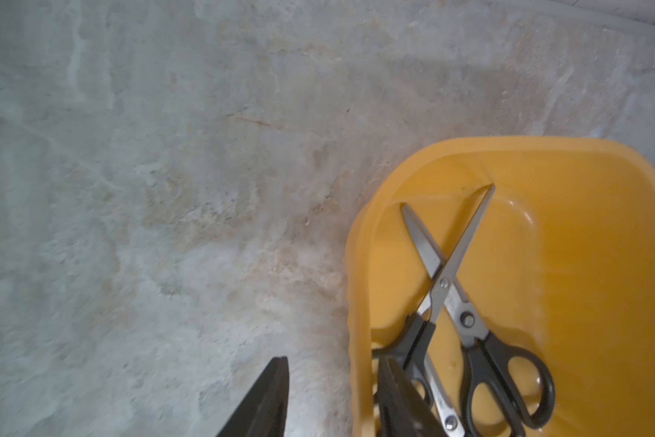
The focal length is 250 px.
Input: Determine the left-right offset of the long scissors @ (489,355) from the fingertips. Use a full sentence.
Output: The side offset from the fingertips to the long scissors @ (489,355) works out to 100 mm right.
Input: Is the long scissors @ (489,355) still farther away than 60 mm along the line the tool tip is pointing?
Output: No.
